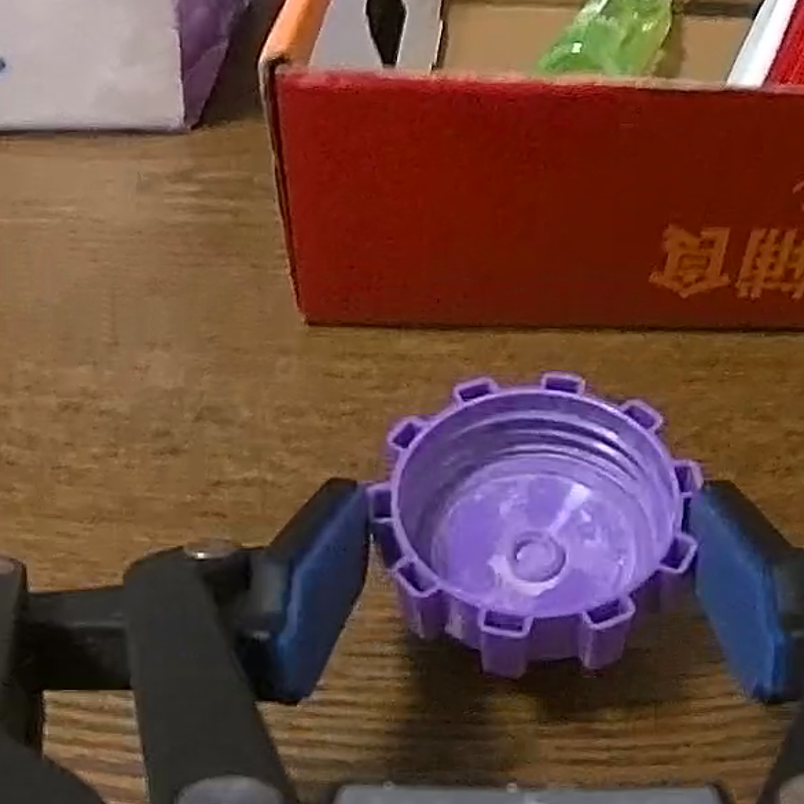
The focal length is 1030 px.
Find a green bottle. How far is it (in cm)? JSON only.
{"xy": [619, 33], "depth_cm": 34.0}
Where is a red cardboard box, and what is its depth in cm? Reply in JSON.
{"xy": [443, 183], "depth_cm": 22.7}
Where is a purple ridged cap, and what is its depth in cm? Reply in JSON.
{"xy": [527, 511], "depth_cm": 16.9}
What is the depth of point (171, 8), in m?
0.309
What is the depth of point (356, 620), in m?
0.182
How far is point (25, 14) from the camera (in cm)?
30.3
